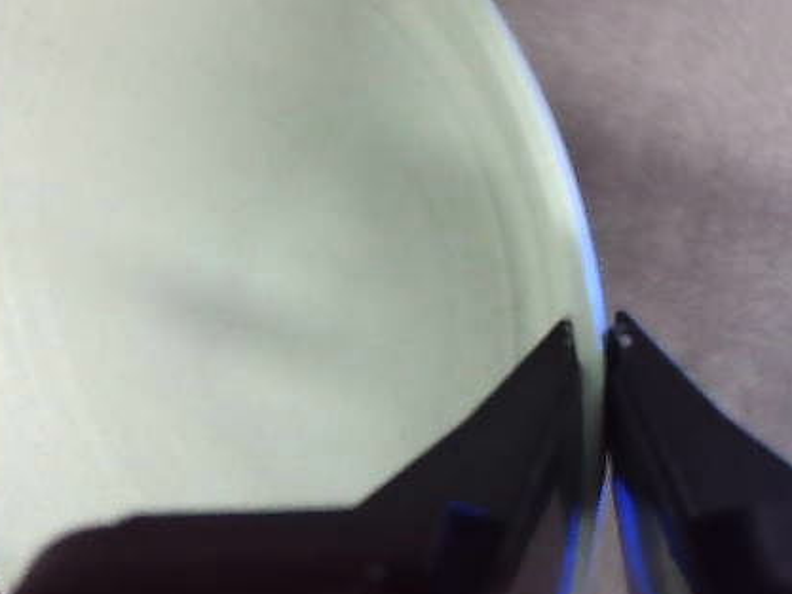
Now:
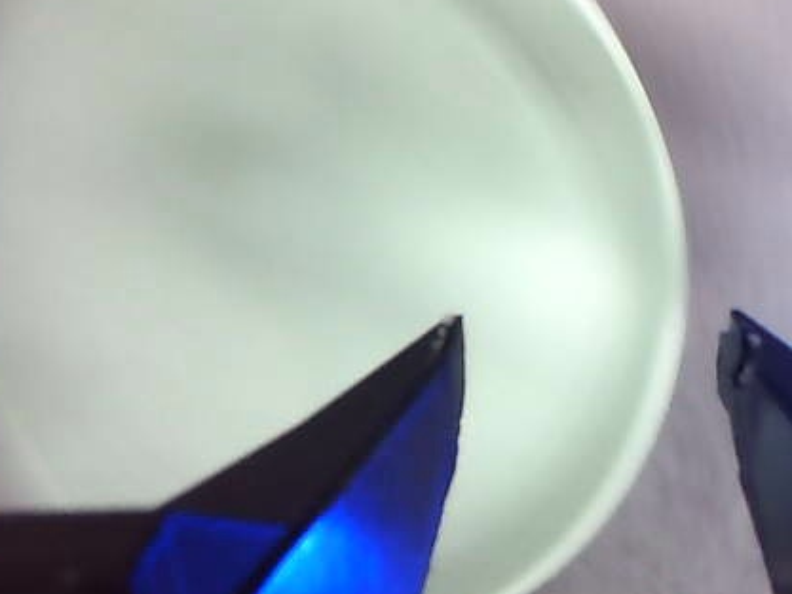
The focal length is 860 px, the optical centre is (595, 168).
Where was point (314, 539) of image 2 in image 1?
on the gripper
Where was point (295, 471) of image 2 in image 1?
on the gripper
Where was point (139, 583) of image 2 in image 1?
on the gripper
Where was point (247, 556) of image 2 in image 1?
on the gripper
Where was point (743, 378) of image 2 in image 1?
on the gripper
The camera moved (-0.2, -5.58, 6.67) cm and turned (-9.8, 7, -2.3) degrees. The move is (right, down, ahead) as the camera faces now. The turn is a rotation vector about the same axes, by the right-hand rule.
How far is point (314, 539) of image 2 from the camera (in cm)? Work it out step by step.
Same point in image 1: it moves with the camera, so can't triangulate
Depth ≈ 6.0 cm
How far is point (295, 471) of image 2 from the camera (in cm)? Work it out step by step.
Same point in image 1: it moves with the camera, so can't triangulate
Depth ≈ 7.7 cm
